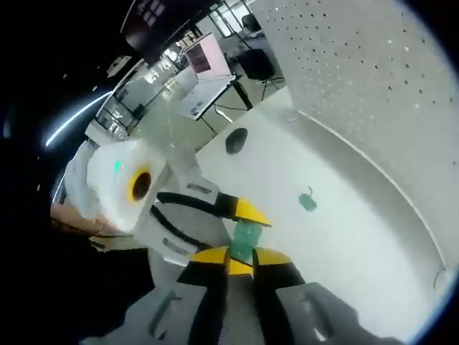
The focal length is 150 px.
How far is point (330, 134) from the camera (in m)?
0.349
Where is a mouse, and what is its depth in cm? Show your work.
Location: (234, 141)
Opposite edges: (226, 137), (244, 143)
Size in pixels = √((244 − 226)² + (143 − 137)²) = 19 px
Actual size ≈ 6.3 cm
Depth = focal length × actual size ÷ size in pixels = 150 × 6.3 ÷ 19 = 49.7 cm
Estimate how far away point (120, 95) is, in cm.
367.4
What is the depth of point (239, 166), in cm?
44.8
